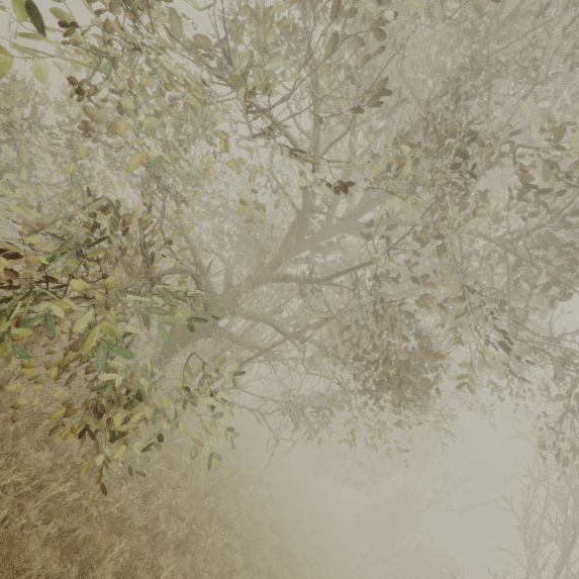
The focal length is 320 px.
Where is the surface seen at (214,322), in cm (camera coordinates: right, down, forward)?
(-180, 81, 779)

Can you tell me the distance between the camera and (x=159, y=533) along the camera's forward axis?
6604 mm

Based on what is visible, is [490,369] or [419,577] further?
[419,577]

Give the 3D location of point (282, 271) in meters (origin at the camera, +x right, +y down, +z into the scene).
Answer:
(-0.17, -0.43, 7.83)

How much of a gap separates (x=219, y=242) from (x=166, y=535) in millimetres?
7218

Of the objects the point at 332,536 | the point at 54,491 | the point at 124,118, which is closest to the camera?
the point at 124,118

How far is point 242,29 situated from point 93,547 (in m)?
7.02

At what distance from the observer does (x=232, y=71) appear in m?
3.25

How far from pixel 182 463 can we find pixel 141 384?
259 inches

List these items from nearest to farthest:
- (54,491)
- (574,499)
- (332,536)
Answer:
(54,491), (574,499), (332,536)

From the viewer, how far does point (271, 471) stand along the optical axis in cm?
1764

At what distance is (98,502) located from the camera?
4.96 metres

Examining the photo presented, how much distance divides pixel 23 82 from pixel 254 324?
22.5ft

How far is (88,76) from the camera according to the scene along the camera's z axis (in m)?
6.41

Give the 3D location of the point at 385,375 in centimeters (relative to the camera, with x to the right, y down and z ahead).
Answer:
(158, 142, 527)

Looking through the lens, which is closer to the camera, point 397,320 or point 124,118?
point 124,118

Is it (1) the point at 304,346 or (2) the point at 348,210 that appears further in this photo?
(1) the point at 304,346

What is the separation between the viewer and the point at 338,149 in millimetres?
8655

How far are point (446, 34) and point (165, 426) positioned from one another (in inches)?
307

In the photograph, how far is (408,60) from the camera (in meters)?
8.61

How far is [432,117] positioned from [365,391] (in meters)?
5.08

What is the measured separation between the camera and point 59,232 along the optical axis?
390 centimetres
